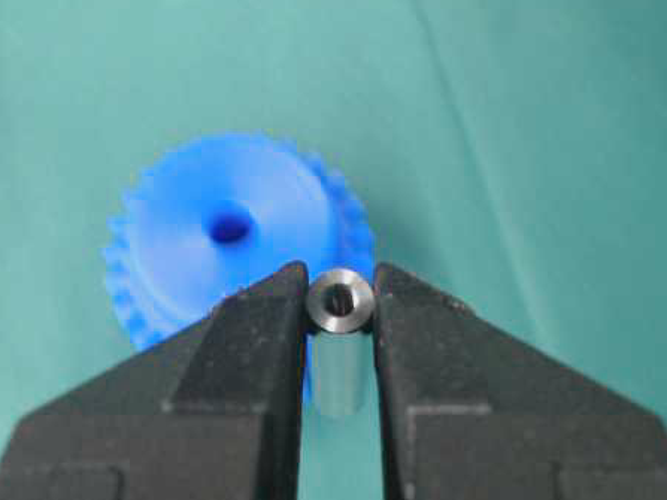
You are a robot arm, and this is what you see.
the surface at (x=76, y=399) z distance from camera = 10cm.
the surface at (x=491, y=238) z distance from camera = 32cm.
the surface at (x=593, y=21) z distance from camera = 36cm.
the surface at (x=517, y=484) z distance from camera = 8cm.
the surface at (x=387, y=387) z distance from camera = 12cm.
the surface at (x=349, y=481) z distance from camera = 28cm.
